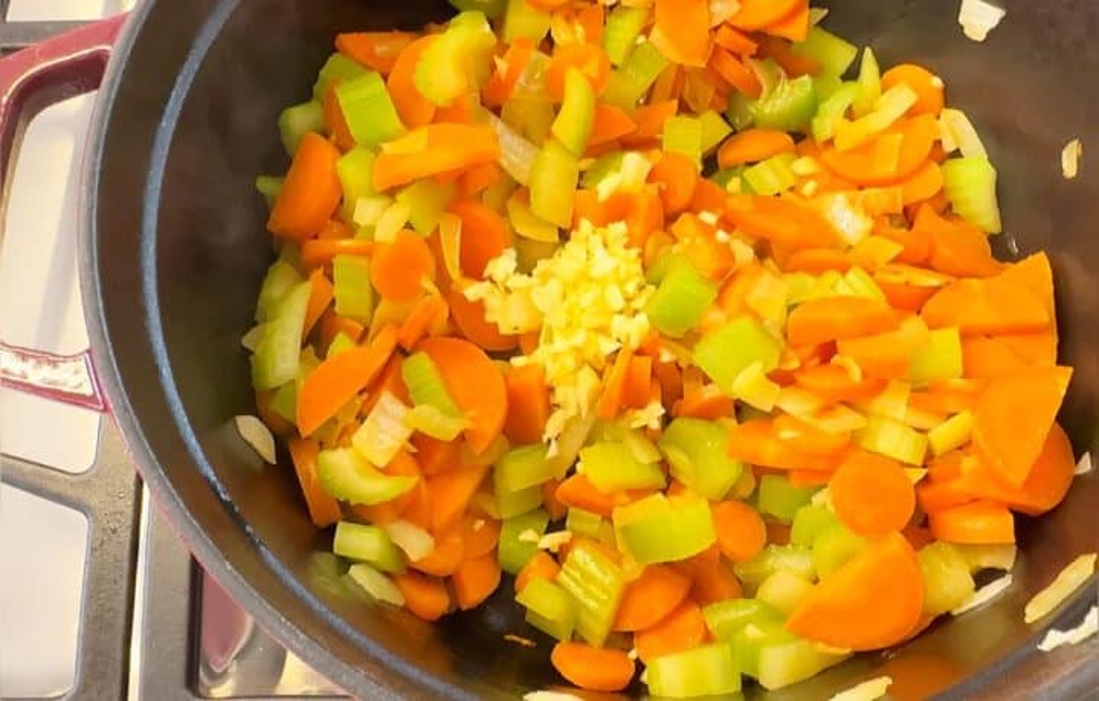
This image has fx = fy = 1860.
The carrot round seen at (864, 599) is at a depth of 37.7 cm.
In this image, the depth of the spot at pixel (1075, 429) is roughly 40.3 cm.
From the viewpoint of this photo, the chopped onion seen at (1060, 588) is 36.5 cm away.
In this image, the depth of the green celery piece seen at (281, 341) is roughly 40.5 cm.
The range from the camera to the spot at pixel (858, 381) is 39.8 cm.
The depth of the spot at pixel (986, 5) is 42.5 cm.
